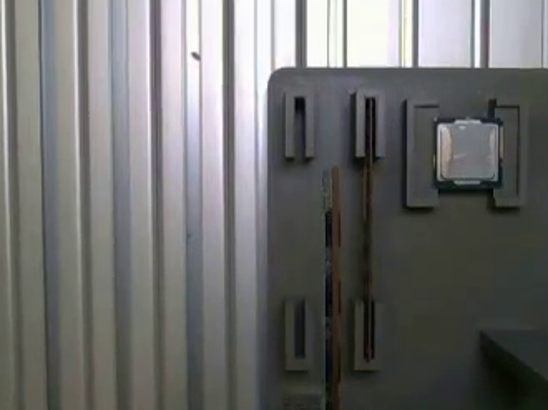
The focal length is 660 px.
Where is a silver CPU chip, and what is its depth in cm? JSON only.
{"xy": [467, 141], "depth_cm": 34.0}
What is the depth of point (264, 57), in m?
0.356
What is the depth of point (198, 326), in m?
0.364
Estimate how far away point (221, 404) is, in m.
0.366
